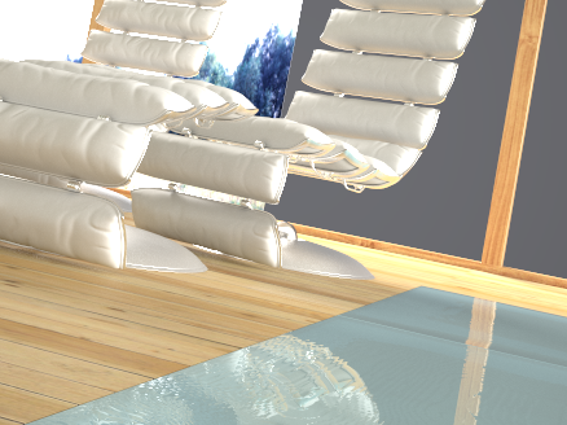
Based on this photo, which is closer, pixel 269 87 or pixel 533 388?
pixel 533 388

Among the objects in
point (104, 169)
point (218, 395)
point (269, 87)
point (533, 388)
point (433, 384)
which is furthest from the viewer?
point (269, 87)

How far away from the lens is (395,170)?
131 inches

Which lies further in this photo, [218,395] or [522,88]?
[522,88]

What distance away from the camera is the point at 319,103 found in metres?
3.63

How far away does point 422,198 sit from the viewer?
4696mm

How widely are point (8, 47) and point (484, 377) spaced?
73.0 feet

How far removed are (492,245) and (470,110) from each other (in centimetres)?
54

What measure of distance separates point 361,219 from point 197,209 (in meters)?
1.75

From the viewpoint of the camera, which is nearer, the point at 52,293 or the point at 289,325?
the point at 52,293

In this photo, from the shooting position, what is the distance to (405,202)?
472cm

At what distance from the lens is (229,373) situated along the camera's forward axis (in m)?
1.54

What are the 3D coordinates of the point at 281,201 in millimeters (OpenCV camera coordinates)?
(-9, -48, 4859)

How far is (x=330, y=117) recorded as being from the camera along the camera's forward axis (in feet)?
11.8

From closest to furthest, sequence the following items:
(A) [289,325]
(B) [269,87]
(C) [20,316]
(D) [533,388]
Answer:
(C) [20,316] < (D) [533,388] < (A) [289,325] < (B) [269,87]

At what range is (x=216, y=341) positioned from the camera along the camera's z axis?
69.8 inches

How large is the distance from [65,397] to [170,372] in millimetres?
250

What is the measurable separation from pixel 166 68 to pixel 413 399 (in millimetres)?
3014

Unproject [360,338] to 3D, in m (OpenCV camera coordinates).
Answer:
(0.14, 0.22, 2.09)

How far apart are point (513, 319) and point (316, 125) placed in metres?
0.99

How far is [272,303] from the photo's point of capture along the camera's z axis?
2.35 metres

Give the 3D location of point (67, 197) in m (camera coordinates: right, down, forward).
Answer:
(-0.44, -0.03, 2.33)

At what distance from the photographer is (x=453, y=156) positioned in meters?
4.66
